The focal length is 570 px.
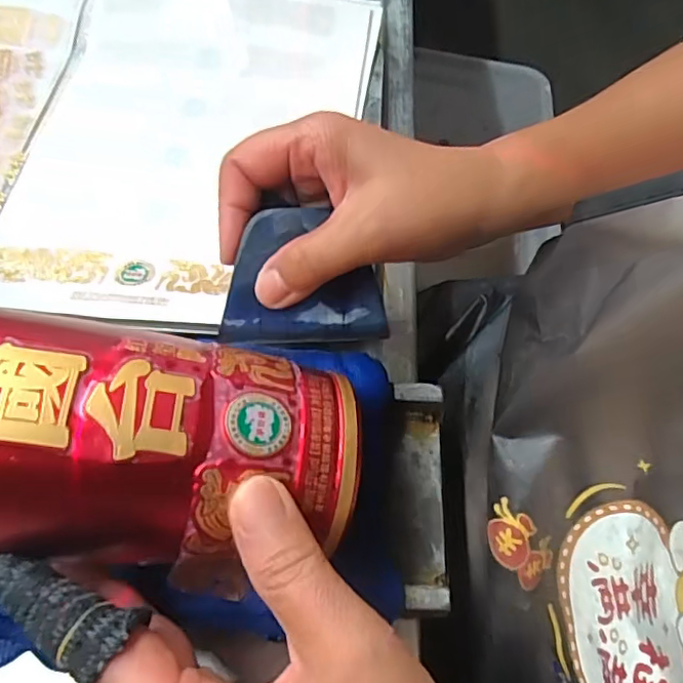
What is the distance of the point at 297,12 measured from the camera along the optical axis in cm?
43.8

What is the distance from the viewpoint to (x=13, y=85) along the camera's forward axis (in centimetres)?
41.4

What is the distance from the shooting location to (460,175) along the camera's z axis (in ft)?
0.790

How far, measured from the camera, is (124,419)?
0.175 metres

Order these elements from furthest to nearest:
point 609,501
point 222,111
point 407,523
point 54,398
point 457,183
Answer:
point 222,111
point 407,523
point 457,183
point 609,501
point 54,398

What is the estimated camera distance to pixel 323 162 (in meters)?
0.236

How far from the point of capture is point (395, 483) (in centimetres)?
28.0

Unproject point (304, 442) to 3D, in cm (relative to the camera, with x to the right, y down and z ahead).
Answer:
(-1.3, 3.4, 19.5)

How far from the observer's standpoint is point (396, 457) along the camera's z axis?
28.5 cm

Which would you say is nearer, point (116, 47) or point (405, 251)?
point (405, 251)

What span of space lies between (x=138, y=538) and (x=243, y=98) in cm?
34.1

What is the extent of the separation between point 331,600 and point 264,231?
154 mm

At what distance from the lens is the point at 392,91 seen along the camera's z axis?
428 millimetres

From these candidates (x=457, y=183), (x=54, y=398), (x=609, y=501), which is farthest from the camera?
(x=457, y=183)

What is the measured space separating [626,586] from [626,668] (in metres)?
0.027

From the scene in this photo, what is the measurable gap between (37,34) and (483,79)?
90.0cm

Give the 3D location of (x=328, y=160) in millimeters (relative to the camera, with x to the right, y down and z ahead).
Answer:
(-5, -75, 236)

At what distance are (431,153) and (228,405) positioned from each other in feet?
0.453

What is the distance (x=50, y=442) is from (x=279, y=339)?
11.3 centimetres

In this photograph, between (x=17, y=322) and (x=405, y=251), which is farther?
(x=405, y=251)

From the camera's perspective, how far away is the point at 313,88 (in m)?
0.424

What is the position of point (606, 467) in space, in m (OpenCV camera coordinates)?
(0.100, 0.047, 0.216)
